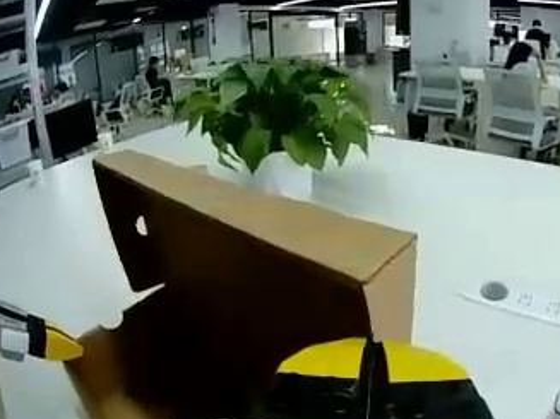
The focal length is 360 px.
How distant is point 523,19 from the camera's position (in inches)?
176.55

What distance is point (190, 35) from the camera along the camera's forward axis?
6.144m

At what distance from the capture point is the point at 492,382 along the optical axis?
293mm

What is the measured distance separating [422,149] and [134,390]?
942 mm

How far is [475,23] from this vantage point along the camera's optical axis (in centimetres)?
425.9

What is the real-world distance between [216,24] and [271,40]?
3.659ft

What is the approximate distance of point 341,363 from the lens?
0.297 feet

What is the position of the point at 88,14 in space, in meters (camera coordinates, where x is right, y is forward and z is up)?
(-3.714, 5.189, 3.240)

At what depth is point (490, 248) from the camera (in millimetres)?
501

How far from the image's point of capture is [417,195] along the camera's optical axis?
715 millimetres

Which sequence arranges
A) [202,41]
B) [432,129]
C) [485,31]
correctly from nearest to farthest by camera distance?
[432,129]
[485,31]
[202,41]

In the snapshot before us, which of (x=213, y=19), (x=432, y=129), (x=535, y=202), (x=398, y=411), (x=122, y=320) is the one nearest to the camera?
(x=398, y=411)

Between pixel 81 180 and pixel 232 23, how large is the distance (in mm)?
5636

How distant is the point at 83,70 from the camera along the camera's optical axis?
558.5cm

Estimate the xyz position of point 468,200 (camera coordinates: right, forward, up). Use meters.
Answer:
(0.376, 0.657, 0.012)

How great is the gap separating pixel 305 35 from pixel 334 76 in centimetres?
537.8

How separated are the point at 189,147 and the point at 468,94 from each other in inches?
105.15

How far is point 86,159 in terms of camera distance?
4.499 feet

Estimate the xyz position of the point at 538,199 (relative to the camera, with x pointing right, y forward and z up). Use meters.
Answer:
(0.526, 0.608, 0.010)

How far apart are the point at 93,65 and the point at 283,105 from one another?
658.3 centimetres

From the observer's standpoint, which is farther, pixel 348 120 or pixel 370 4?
pixel 370 4

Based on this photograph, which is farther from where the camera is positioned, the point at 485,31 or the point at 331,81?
the point at 485,31

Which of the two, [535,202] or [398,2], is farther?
[398,2]
